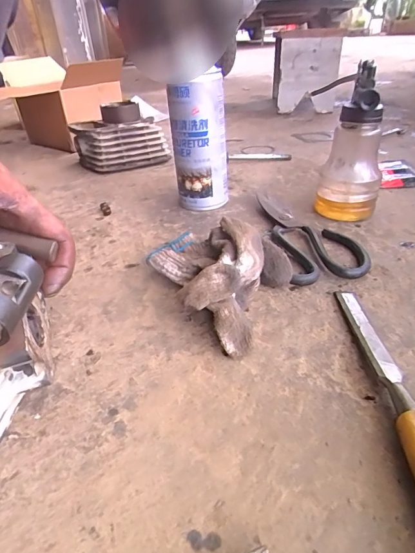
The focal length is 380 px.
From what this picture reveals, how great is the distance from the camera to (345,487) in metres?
0.19

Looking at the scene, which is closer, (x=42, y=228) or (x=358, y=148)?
(x=42, y=228)

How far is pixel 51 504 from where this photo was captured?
188mm

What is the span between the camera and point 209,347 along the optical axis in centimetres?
27.9

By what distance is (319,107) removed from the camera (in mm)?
1026

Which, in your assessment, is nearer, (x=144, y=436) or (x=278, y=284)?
(x=144, y=436)

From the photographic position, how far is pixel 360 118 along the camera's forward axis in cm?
40.2

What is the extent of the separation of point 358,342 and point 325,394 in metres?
0.06

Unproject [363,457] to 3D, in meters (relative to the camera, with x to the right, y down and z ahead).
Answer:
(0.084, 0.097, 0.203)

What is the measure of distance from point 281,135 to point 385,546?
31.77 inches

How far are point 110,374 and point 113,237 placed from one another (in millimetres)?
214

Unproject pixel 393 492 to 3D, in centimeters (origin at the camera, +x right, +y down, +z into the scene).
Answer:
(9.2, 10.7, 18.8)

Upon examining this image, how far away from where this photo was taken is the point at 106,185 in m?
0.58

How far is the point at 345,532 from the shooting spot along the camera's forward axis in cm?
17.3

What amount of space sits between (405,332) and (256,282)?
0.12 metres

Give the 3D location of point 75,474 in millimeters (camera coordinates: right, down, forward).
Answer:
(-71, 105, 201)

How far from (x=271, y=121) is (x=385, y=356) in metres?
0.86

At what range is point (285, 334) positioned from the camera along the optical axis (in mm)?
287

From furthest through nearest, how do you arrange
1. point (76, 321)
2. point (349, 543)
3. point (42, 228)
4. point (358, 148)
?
point (358, 148) → point (76, 321) → point (42, 228) → point (349, 543)

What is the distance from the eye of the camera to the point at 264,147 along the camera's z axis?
2.440 ft

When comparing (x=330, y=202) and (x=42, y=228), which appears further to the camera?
(x=330, y=202)

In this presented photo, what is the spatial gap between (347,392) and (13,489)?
0.651 feet

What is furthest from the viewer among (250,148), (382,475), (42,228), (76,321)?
(250,148)
